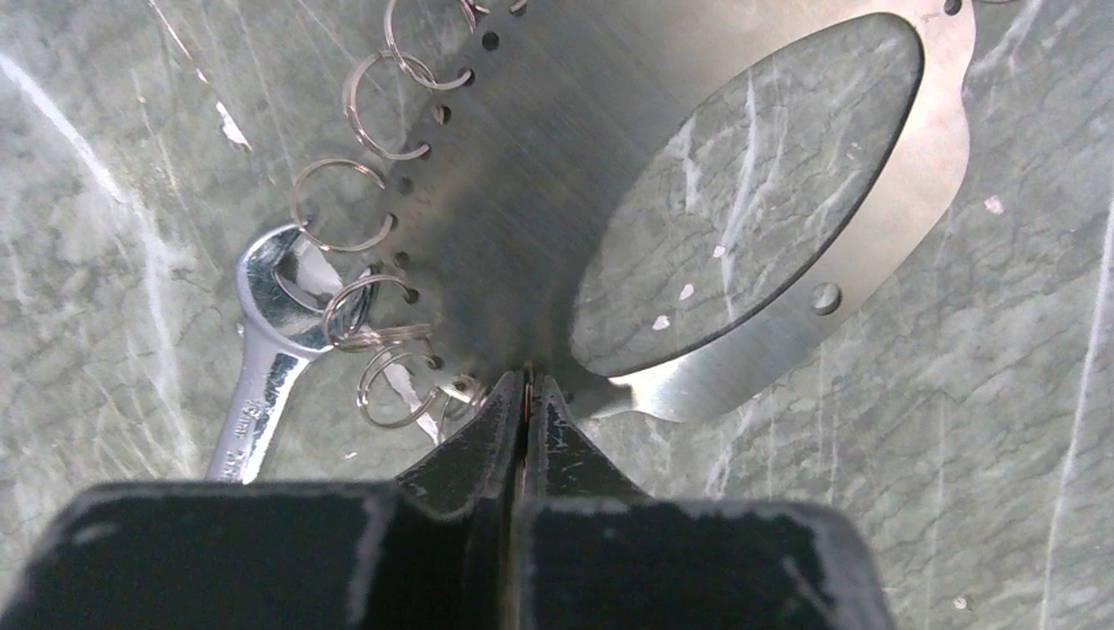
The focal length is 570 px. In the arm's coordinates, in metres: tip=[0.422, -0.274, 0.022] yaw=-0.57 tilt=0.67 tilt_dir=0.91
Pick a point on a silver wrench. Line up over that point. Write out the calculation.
Silver wrench: at (284, 337)
Spot straight below the gripper: (531, 377)
Offset right in the image ≈ -0.064 m
Offset up in the image ≈ 0.013 m
Image right, in the arm's axes = (cos(yaw), sin(yaw)) = (cos(-0.57), sin(-0.57)) = (0.842, -0.540)
Image up, in the arm's axes = (-sin(yaw), cos(yaw)) = (0.540, 0.842)
Move = offset right × image right + offset up × image up = -0.064 × (0.842, -0.540) + 0.013 × (0.540, 0.842) = (-0.047, 0.046) m
Goal = tip + move = (0.422, -0.274) + (-0.047, 0.046) = (0.375, -0.228) m
Distance to move = √((-0.047)² + 0.046²) = 0.066 m
Lined up before moving (within 0.02 m)? 0.066 ≥ 0.02, so no
